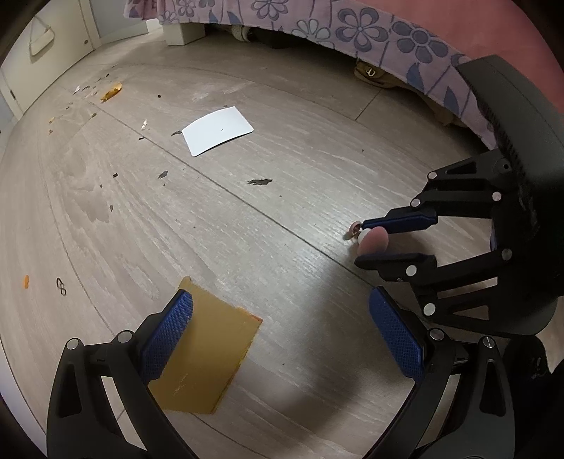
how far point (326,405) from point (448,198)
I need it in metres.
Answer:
0.170 m
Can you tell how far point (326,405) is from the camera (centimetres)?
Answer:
11.9 cm
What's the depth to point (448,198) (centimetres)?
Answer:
11.1 cm
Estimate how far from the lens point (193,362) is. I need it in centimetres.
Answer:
13.0 cm
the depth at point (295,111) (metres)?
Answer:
0.236 m
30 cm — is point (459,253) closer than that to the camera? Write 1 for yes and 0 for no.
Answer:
1
